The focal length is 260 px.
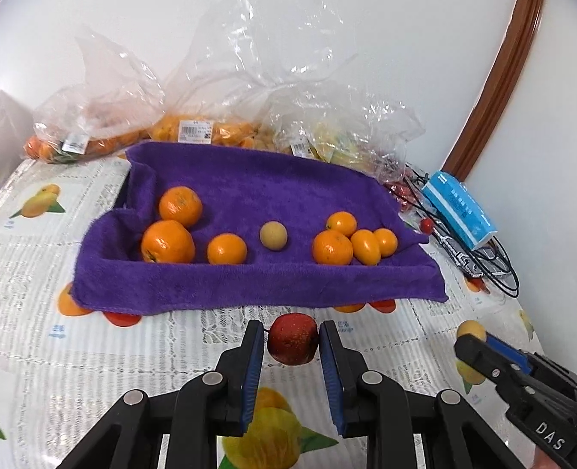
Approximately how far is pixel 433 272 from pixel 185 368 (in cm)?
26.2

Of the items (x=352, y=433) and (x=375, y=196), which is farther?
(x=375, y=196)

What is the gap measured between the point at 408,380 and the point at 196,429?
21.1 cm

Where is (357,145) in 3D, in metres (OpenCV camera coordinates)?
(0.104, -0.136, 0.374)

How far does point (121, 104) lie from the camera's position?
0.800 ft

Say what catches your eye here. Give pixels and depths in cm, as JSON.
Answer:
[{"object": "small dark red fruit", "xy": [294, 338], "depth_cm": 10.3}, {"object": "blue tissue pack", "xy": [458, 208], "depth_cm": 40.4}, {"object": "purple towel", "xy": [261, 281], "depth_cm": 19.6}]

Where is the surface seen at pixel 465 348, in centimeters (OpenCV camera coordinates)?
(11.6, 7.1, 13.1)

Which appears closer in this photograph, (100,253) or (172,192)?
(100,253)

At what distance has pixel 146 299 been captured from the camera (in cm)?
16.6

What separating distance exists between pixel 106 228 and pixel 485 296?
491 millimetres

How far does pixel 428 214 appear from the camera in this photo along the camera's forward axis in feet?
1.35

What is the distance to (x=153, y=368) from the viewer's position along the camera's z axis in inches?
5.75

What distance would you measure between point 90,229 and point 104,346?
0.09 metres

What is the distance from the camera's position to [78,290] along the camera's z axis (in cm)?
15.6

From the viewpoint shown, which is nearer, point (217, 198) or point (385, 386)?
point (385, 386)

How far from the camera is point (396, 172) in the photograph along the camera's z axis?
1.226 feet

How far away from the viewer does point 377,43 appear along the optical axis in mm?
407

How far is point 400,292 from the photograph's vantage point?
0.855 feet
